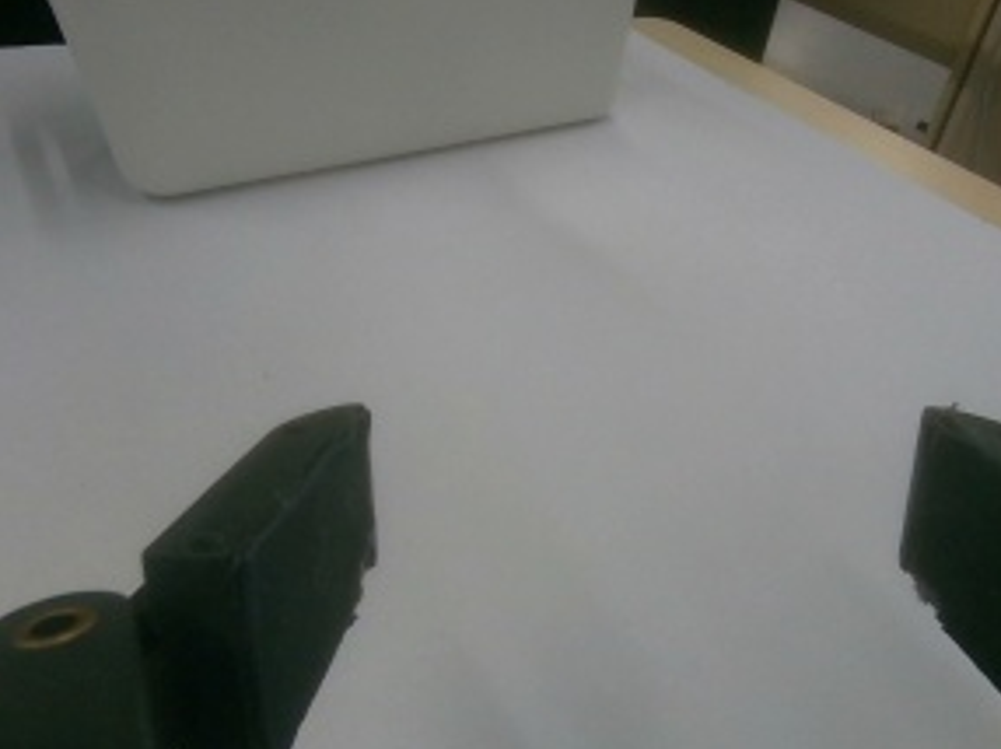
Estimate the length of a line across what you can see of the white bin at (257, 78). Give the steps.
Real size ~ 25.3 cm
Edges: (85, 87), (614, 87)
Apparent size = 614 - 85 = 529 px
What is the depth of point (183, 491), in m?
0.223
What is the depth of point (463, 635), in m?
0.197
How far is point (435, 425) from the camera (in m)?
0.252
